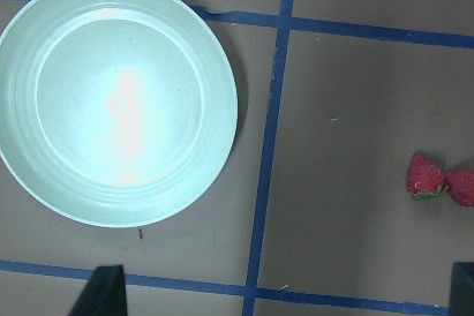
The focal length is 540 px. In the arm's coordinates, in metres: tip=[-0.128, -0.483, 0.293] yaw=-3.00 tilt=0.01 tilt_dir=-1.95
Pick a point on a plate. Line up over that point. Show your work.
Plate: at (112, 88)
Going straight down, the gripper lands at: (268, 121)
Error right in the picture ≈ -0.126 m
Error up in the picture ≈ 0.030 m
Picture right, in the arm's axes = (cos(yaw), sin(yaw)) = (cos(-3.00), sin(-3.00)) = (-0.990, -0.141)
Picture up, in the arm's axes = (-sin(yaw), cos(yaw)) = (0.141, -0.990)
Move = error right * picture right + error up * picture up = -0.126 * (-0.990, -0.141) + 0.030 * (0.141, -0.990) = (0.129, -0.012) m
New position = tip + move = (-0.128, -0.483) + (0.129, -0.012) = (0.001, -0.495) m
Length of the move = sqrt(0.129^2 + (-0.012)^2) = 0.130 m
Lined up before moving (within 0.02 m)? 0.130 >= 0.02, so no
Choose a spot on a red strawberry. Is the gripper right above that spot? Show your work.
Red strawberry: at (424, 183)
Going straight down, the gripper lands at: (268, 121)
Error right in the picture ≈ 0.123 m
Error up in the picture ≈ -0.048 m
Picture right, in the arm's axes = (cos(yaw), sin(yaw)) = (cos(-3.00), sin(-3.00)) = (-0.990, -0.141)
Picture up, in the arm's axes = (-sin(yaw), cos(yaw)) = (0.141, -0.990)
Move = error right * picture right + error up * picture up = 0.123 * (-0.990, -0.141) + (-0.048) * (0.141, -0.990) = (-0.129, 0.030) m
New position = tip + move = (-0.128, -0.483) + (-0.129, 0.030) = (-0.257, -0.453) m
Length of the move = sqrt((-0.129)^2 + 0.030^2) = 0.132 m
Lined up (within 0.02 m)? 0.132 >= 0.02, so no
